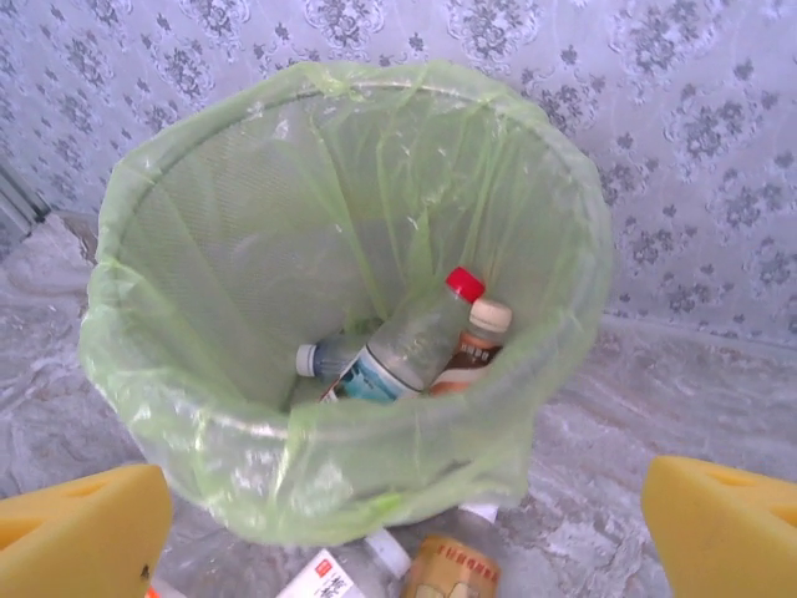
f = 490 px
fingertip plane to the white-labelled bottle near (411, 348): 11in.
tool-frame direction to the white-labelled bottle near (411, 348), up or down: Down.
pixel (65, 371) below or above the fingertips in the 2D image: Above.
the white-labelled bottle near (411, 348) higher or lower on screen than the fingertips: Higher.
